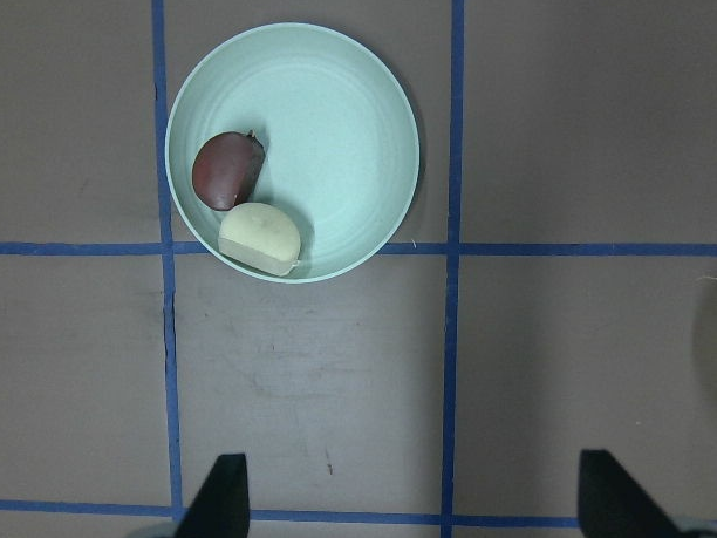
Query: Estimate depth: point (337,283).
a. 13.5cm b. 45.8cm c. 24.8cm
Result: b
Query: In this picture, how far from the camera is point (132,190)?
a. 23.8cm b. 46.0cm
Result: b
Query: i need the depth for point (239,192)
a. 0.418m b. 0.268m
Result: a
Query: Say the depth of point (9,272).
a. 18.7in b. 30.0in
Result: a
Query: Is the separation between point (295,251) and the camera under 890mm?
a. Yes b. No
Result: a
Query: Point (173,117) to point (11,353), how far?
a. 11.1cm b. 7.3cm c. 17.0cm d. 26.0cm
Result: d
